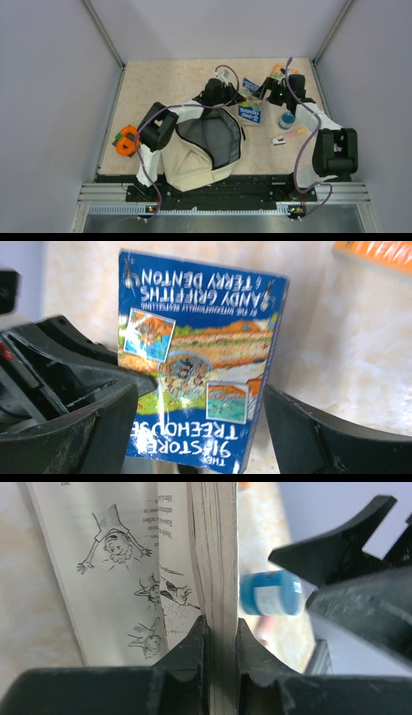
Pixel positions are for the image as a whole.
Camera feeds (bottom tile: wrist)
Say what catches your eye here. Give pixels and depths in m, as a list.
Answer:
- blue-capped jar [267,593]: 0.330 m

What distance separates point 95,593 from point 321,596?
6.51 inches

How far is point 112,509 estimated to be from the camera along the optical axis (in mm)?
208

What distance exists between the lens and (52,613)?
18.3cm

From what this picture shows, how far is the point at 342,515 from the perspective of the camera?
19.67 inches

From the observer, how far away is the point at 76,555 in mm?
193

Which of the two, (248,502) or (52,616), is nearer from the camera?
(52,616)

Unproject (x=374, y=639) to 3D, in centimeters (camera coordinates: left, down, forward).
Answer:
(-10.0, 2.4, 13.9)

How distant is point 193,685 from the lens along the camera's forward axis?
0.06m

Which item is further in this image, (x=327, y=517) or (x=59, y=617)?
(x=327, y=517)

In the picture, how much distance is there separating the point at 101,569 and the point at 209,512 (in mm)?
128

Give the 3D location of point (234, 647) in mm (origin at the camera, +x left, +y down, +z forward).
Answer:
(-13, 22, 113)

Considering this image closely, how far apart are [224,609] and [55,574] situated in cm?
13.8

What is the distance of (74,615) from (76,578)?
2.9 cm

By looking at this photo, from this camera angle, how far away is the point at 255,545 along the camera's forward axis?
1.329 feet

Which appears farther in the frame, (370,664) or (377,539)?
(370,664)

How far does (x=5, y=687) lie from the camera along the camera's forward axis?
0.532ft

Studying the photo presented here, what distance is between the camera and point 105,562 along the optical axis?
0.673 feet
